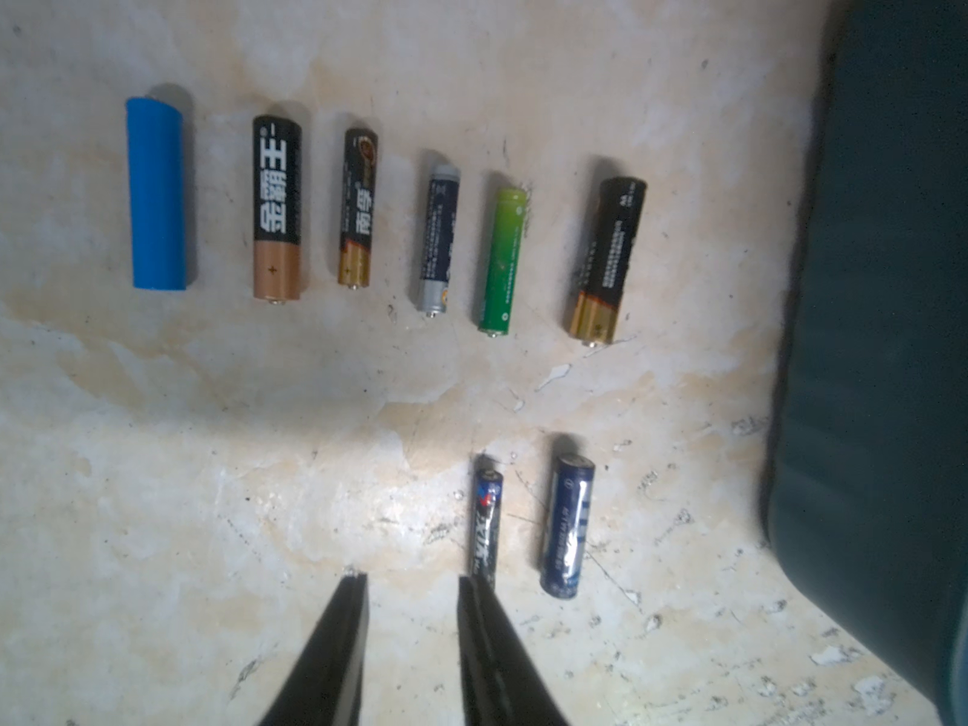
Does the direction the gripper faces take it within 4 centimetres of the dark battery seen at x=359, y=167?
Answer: no
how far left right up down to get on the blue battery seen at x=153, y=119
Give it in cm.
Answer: left 7.5 centimetres, up 9.4 centimetres
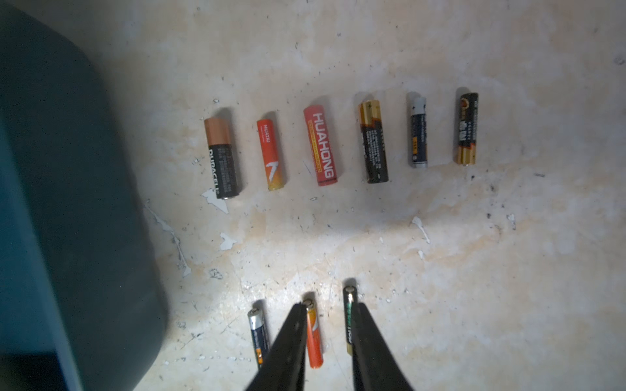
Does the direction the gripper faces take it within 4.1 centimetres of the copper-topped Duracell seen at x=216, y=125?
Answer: no
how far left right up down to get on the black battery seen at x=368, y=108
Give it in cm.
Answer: right 2.5 centimetres, up 7.1 centimetres
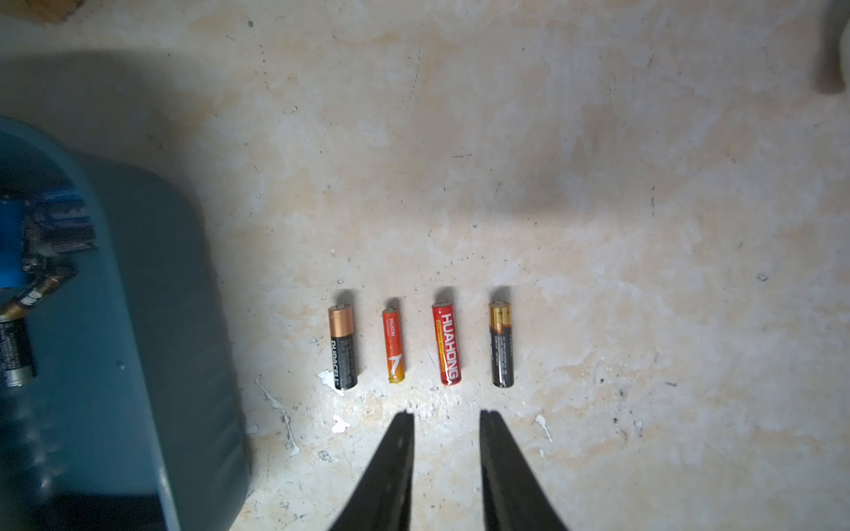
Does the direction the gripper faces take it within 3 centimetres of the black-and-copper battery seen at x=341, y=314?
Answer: no
